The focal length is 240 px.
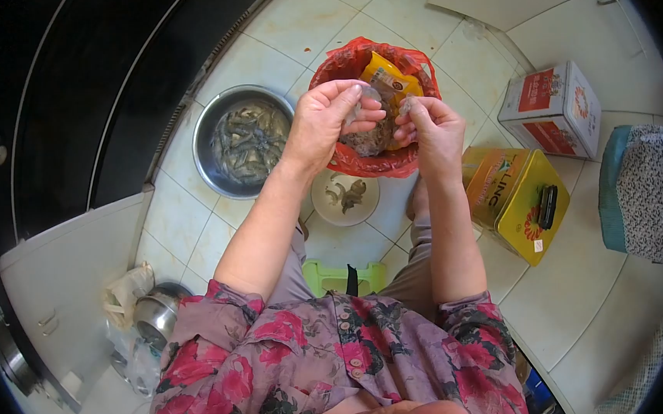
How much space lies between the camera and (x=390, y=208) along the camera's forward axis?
2.560ft

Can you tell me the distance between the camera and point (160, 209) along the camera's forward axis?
30.86 inches

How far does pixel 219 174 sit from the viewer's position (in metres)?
0.70

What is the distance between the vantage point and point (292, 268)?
1.375 ft

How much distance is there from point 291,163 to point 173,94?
613 mm

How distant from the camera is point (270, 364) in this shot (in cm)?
21.4

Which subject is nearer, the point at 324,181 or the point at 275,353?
the point at 275,353

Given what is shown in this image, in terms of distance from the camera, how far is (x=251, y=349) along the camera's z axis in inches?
8.43

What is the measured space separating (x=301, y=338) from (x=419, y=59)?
25.02 inches

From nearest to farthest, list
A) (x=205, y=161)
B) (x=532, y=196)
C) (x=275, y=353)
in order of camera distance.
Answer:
1. (x=275, y=353)
2. (x=532, y=196)
3. (x=205, y=161)

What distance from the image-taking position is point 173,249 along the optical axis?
0.83 meters

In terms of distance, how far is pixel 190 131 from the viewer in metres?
0.72

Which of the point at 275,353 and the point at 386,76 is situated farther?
the point at 386,76

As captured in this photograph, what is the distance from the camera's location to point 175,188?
76.6cm

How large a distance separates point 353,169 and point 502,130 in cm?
69.7

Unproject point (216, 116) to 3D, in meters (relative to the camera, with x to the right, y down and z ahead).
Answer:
(-0.367, -0.293, 0.661)

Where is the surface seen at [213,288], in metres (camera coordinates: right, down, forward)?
(-0.160, 0.111, 0.282)

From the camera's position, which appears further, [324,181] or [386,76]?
[324,181]

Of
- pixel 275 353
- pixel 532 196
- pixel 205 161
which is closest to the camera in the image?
pixel 275 353

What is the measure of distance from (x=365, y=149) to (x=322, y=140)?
36.1 centimetres

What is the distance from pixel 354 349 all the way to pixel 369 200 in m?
0.56

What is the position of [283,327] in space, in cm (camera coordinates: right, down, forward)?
(-5.6, 14.3, 25.1)

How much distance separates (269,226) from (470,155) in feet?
2.25
